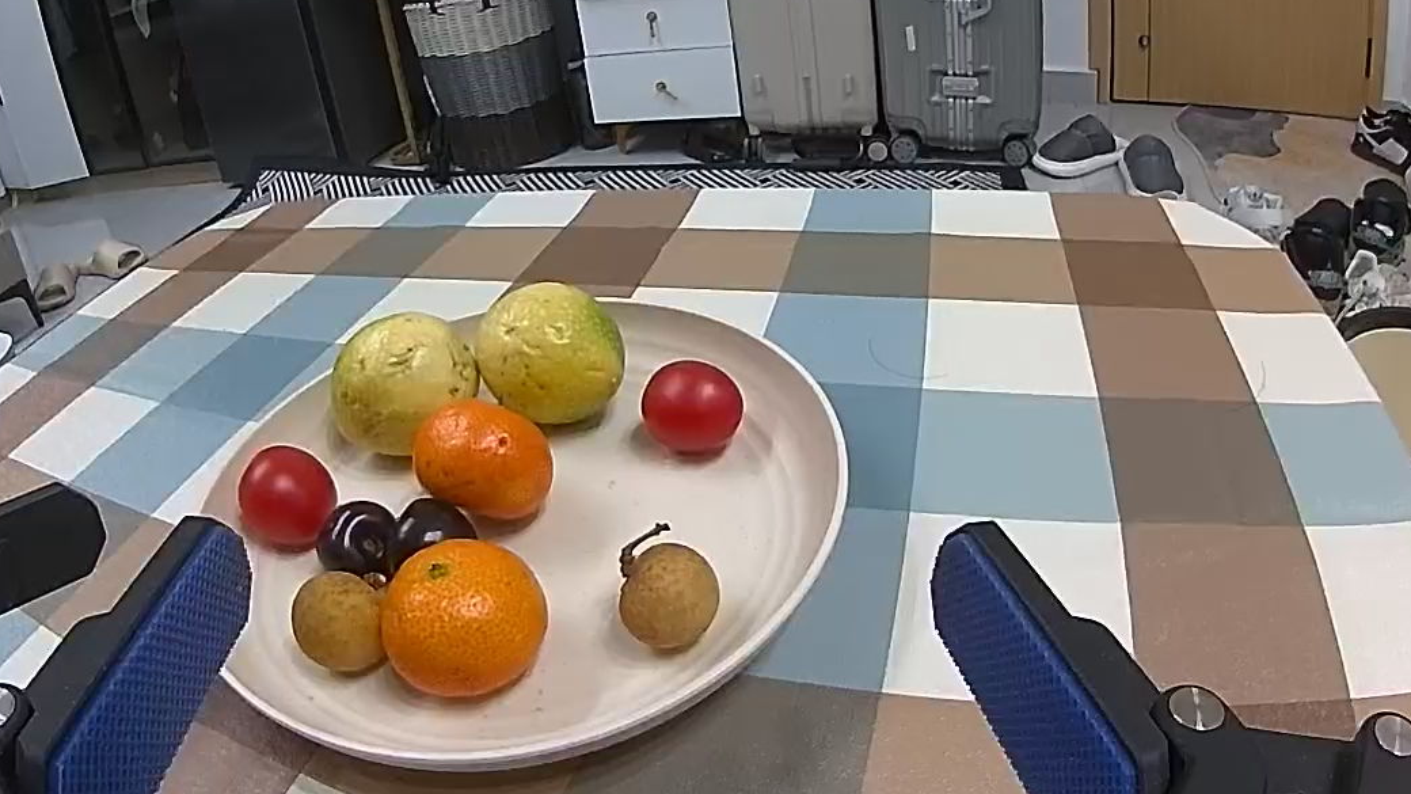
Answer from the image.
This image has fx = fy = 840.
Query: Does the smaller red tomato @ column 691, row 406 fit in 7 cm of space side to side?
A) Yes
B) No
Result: A
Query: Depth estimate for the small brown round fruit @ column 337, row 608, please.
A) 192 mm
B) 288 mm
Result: A
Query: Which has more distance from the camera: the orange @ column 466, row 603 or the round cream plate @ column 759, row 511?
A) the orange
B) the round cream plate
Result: B
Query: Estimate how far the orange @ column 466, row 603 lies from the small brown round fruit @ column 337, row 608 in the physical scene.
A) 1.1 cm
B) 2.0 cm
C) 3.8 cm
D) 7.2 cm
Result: C
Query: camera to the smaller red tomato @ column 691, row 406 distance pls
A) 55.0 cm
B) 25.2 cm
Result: B
